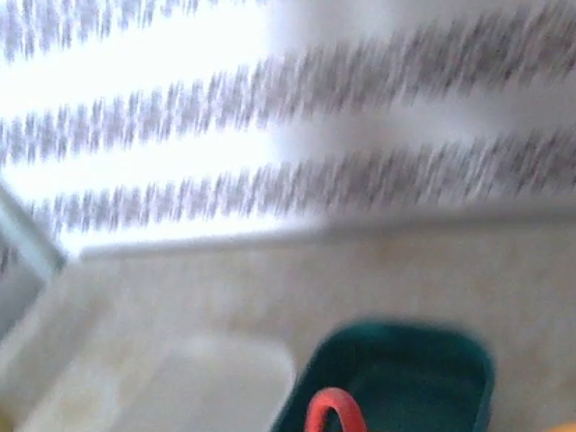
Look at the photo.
From the viewpoint of this photo, the spot at pixel (405, 205) is 67 cm away.
The vector from the spot at pixel (491, 335) to the spot at pixel (473, 213) has a length of 18 cm.
Seen from the camera, the spot at pixel (491, 335) lies at a depth of 51 cm.
Along the camera's viewing axis, the spot at pixel (349, 342) is 51 cm out.
Seen from the camera, the spot at pixel (322, 25) lies at a depth of 57 cm.
